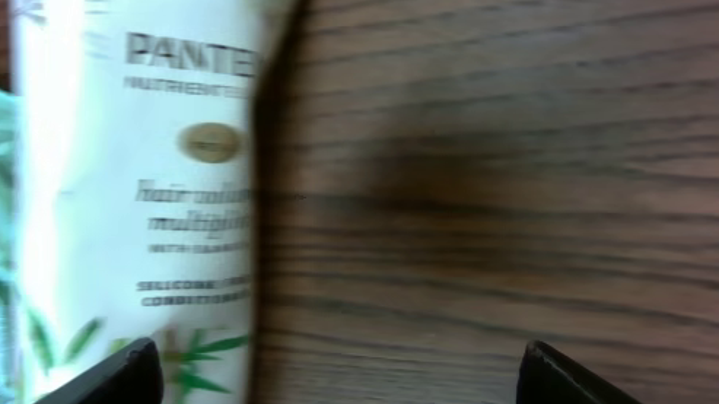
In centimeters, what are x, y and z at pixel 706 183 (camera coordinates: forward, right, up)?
(11.9, 8.5, 0.5)

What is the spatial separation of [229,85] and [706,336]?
129mm

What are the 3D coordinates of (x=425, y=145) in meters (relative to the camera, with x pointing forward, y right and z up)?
(0.130, 0.018, 0.016)

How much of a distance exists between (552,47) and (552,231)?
47 millimetres

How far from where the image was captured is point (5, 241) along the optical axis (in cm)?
12.3

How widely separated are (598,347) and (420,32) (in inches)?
3.76

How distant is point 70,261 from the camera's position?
8.7cm

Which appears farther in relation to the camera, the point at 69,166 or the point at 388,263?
the point at 388,263

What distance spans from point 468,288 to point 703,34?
8.4 centimetres

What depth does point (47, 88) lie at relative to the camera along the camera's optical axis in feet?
0.27

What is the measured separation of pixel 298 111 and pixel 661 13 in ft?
0.31

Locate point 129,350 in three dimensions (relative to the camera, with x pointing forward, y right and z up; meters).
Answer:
(0.084, -0.042, -0.027)

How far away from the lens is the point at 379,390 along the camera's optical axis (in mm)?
138

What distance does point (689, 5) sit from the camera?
4.57 inches

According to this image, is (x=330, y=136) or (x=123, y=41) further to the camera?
(x=330, y=136)

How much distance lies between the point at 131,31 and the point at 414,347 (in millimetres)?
105

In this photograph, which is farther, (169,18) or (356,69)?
(356,69)

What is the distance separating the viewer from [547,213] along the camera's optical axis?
0.413 ft

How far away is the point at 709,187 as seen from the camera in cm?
11.9

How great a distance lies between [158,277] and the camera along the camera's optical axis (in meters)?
0.09

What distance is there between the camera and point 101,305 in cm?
8.9
